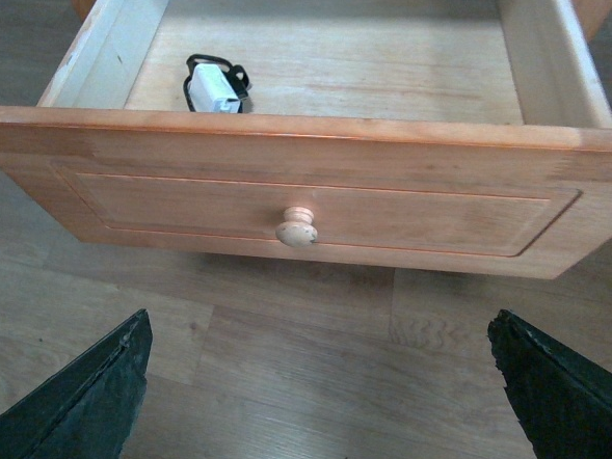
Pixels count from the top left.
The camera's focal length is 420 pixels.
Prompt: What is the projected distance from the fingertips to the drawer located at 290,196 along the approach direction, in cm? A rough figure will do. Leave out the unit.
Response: 14

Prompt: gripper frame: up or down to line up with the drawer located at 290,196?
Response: down

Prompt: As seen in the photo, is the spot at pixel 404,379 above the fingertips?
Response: no

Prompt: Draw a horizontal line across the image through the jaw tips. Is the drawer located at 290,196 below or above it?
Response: above

